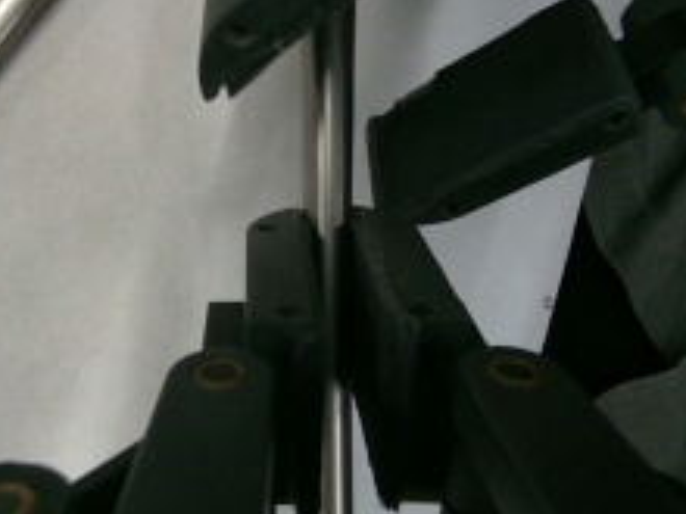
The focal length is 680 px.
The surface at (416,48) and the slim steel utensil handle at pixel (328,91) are 6.6 cm apart.
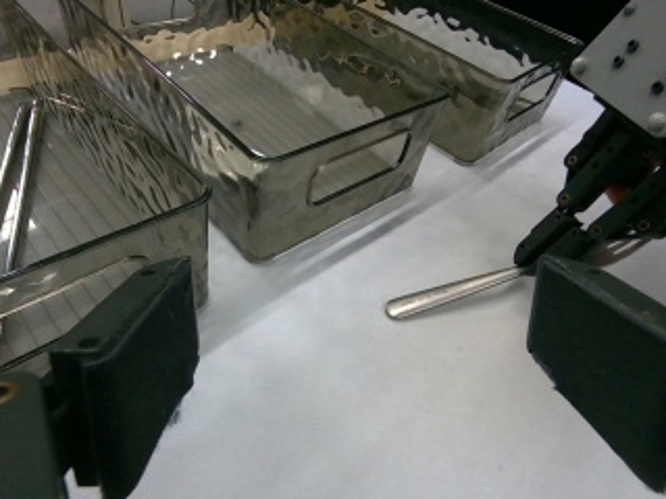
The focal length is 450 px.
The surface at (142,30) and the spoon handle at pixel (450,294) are 34.3 cm apart.
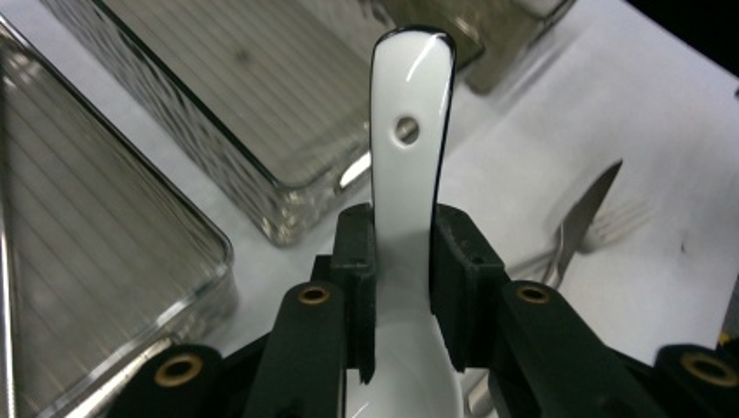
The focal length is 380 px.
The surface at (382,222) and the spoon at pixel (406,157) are 1.5 cm apart.
